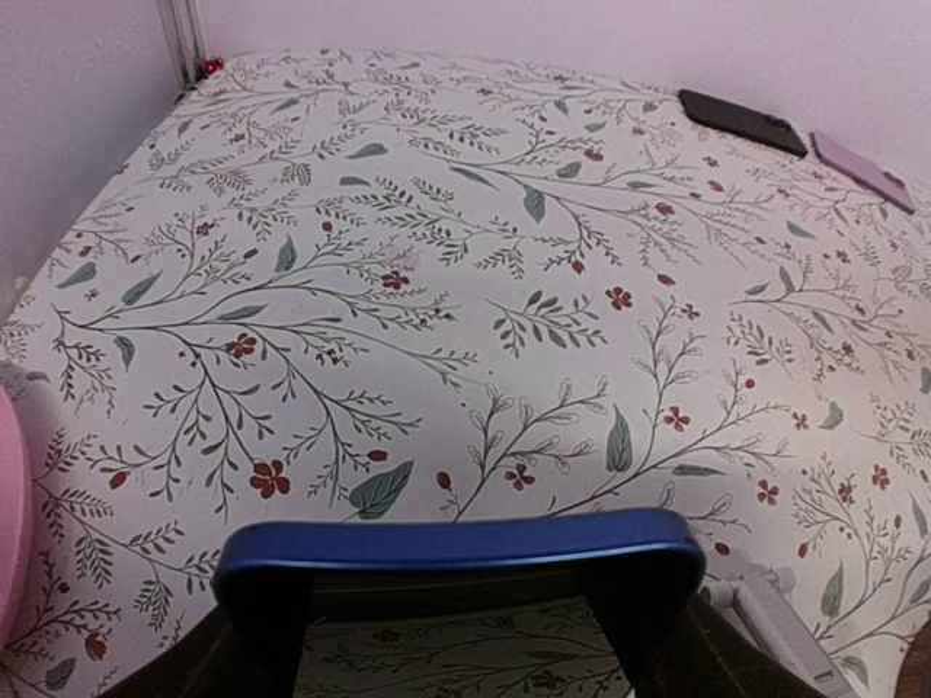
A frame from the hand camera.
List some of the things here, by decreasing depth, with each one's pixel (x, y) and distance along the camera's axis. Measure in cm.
- black smartphone: [777, 133], 42.5 cm
- pink smartphone: [863, 170], 41.5 cm
- gray plastic object: [757, 598], 14.9 cm
- black smartphone: [566, 528], 6.0 cm

